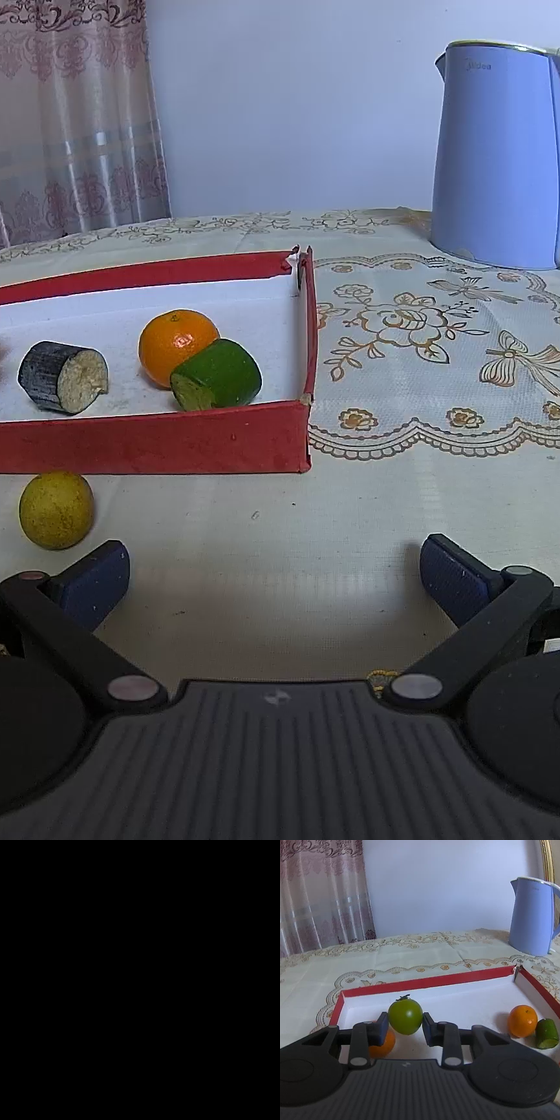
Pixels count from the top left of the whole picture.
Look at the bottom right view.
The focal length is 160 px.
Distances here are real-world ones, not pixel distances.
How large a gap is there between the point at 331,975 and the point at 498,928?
999 millimetres

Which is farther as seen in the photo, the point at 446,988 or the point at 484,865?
the point at 484,865

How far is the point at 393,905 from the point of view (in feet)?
3.393

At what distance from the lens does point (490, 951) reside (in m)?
0.404

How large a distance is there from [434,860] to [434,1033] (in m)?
1.046

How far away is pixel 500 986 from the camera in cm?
26.2

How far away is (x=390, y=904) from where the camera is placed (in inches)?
40.87

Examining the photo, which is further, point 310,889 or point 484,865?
point 484,865

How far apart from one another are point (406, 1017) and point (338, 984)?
0.755 ft

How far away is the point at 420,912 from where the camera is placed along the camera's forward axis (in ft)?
3.335

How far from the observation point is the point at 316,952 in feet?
1.561

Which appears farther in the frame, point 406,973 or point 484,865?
point 484,865

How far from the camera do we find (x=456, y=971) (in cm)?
31.9

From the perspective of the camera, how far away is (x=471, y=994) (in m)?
0.248

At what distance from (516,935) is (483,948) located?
4.84 inches

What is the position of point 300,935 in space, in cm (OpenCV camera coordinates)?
(-63.8, -24.1, 67.0)

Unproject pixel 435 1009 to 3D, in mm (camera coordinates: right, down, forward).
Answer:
(23, 42, 228)

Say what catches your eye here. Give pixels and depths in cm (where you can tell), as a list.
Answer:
- dark stem (403, 997)
- shallow red-walled cardboard tray (432, 981): 24.3 cm
- small orange mandarin (384, 1044)
